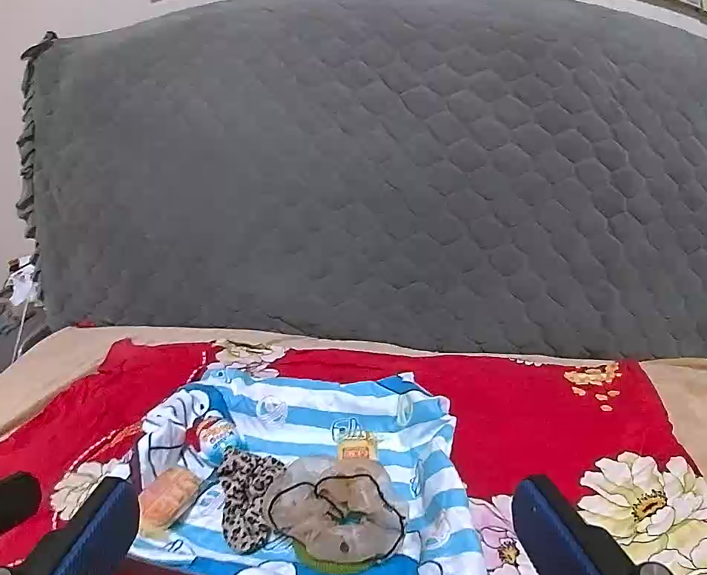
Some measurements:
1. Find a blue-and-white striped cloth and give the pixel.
column 303, row 416
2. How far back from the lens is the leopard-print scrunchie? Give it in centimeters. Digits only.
36.0
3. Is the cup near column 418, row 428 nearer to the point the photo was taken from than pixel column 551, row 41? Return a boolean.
Cup not found.
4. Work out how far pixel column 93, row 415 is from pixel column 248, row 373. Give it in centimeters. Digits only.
21.9
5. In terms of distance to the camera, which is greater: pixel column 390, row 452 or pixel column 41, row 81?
pixel column 41, row 81
